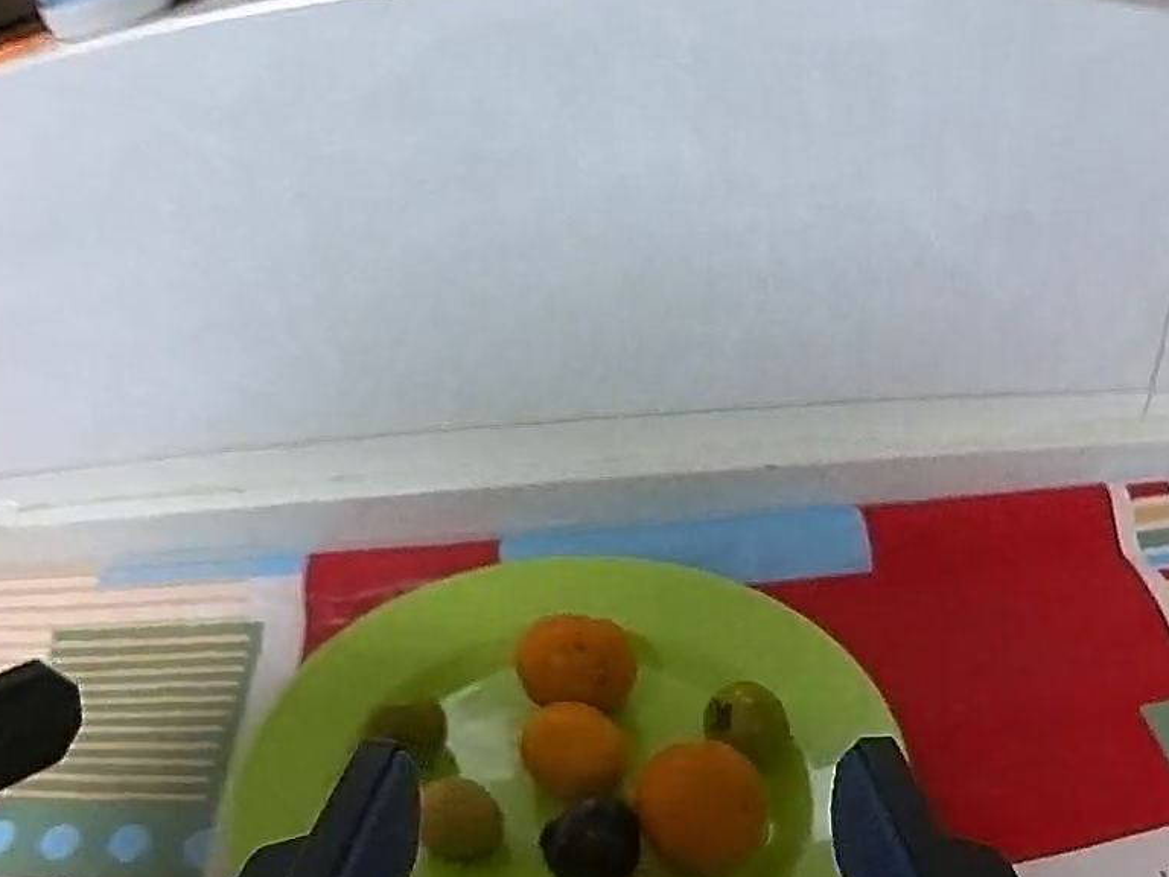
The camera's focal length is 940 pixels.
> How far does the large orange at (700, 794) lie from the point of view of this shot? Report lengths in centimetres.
25.8
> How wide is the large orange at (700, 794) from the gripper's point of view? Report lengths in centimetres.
3.7
